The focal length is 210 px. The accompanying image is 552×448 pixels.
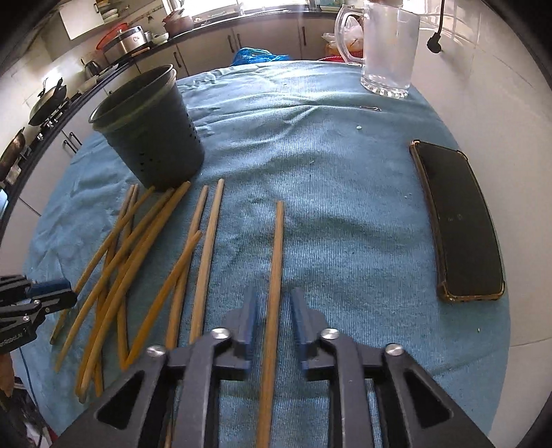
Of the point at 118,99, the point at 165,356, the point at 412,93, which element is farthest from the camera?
the point at 412,93

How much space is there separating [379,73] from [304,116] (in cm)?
15.7

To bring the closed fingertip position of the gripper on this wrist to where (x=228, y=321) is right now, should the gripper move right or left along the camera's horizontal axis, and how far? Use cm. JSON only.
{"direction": "left", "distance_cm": 2.1}

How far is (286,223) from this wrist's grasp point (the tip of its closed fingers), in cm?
5.2

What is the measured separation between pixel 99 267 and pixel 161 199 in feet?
0.318

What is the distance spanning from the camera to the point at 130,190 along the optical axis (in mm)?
190

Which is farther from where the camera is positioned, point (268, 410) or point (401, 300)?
point (401, 300)

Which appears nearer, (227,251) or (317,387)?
(317,387)

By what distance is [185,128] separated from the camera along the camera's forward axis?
0.151m

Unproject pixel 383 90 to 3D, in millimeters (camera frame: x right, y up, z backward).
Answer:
(162, 215, -221)

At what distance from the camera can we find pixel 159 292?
0.424ft

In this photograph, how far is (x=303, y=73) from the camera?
0.270 meters

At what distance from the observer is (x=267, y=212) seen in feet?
0.514

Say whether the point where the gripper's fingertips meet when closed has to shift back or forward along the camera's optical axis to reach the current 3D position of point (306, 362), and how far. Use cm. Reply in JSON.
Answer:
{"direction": "back", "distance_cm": 5.8}

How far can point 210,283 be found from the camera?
138 millimetres

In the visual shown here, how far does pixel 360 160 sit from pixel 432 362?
0.570 feet

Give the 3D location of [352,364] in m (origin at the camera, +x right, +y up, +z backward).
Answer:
(0.028, -0.044, -0.061)

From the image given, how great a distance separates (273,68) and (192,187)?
29.3cm

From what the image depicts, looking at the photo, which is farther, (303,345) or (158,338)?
(158,338)

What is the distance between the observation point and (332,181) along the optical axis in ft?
0.535

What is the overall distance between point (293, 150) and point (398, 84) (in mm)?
218

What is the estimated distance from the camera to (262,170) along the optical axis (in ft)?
0.571

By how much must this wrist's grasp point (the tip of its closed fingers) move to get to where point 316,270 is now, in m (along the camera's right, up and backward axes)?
(0.027, 0.015, -0.004)

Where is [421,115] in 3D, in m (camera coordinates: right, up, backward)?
(0.202, 0.166, -0.196)

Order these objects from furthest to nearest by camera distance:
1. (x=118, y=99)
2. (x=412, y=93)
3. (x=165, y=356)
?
(x=412, y=93), (x=118, y=99), (x=165, y=356)

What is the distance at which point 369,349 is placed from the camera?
2.84 inches

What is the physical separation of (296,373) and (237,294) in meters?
0.063
